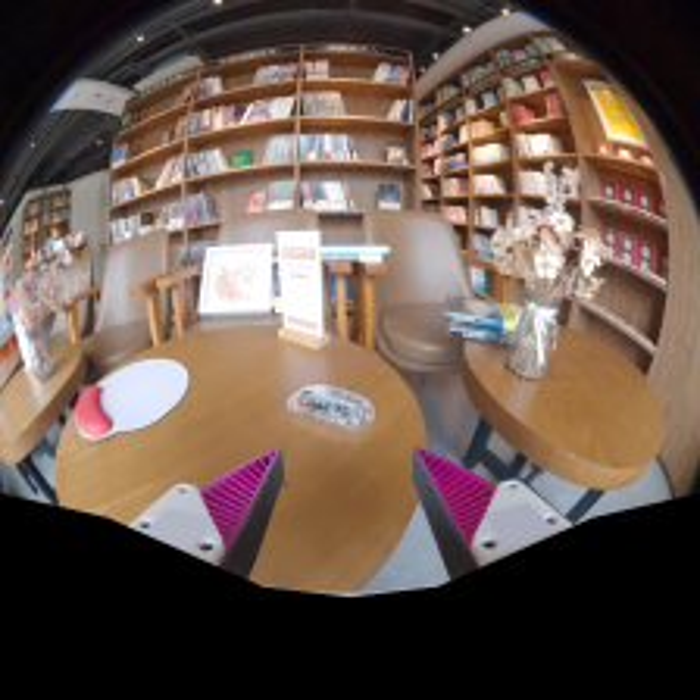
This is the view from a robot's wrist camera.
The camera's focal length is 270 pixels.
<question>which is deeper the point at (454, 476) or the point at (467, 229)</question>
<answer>The point at (467, 229).</answer>
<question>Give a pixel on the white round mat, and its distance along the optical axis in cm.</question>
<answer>(145, 395), 35.7 cm</answer>
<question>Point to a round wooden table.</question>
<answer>(220, 442)</answer>
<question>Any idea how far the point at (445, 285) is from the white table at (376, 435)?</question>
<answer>I'd need a view that shows the white table, and this one doesn't.</answer>
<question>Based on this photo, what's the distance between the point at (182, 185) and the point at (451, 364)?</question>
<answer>213.0 cm.</answer>
